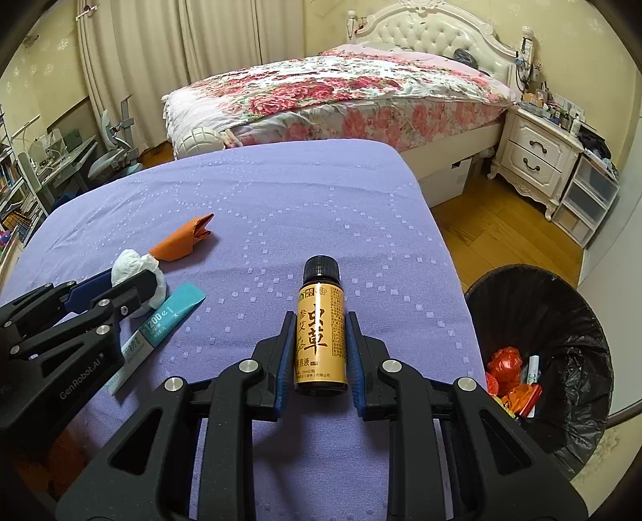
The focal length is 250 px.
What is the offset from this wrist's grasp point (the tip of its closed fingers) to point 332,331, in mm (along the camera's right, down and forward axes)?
(4, -5, -25)

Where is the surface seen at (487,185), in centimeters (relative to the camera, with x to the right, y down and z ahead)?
(106.2, -46.8, 127.7)

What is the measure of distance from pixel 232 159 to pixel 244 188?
0.08m

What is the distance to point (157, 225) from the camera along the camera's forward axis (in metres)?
0.20

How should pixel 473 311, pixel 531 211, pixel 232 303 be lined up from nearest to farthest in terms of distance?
1. pixel 232 303
2. pixel 473 311
3. pixel 531 211

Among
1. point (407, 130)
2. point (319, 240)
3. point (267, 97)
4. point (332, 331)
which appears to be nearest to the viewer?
point (332, 331)

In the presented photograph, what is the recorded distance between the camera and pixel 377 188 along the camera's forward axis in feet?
0.67

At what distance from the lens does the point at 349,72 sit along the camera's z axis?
0.71 meters

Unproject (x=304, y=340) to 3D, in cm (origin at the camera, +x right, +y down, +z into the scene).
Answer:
(-0.7, 3.5, 10.2)

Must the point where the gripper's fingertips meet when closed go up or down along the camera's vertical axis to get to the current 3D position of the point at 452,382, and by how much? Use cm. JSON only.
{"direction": "down", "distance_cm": 2.4}

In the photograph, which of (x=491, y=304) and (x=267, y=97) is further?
(x=267, y=97)

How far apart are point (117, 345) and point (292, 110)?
1.732ft

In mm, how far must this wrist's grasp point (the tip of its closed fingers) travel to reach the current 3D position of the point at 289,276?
39

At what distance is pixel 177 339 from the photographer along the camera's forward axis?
12.5 centimetres

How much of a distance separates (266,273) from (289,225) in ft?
0.15

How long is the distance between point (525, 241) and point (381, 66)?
1210 mm

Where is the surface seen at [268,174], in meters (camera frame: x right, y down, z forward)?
(-0.053, -0.083, 0.233)

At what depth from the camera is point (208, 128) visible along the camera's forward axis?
0.36 metres

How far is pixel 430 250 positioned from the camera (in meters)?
0.15

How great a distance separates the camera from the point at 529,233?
3.287 feet

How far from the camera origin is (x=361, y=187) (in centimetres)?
20.6

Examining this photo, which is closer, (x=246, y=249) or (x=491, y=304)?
(x=246, y=249)

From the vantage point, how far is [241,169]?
0.25m

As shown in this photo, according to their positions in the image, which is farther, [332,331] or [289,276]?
[289,276]

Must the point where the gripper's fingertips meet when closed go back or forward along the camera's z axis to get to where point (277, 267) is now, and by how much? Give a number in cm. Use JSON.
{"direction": "forward", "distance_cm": 2.5}

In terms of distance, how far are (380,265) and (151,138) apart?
287.3 centimetres

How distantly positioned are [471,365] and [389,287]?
65mm
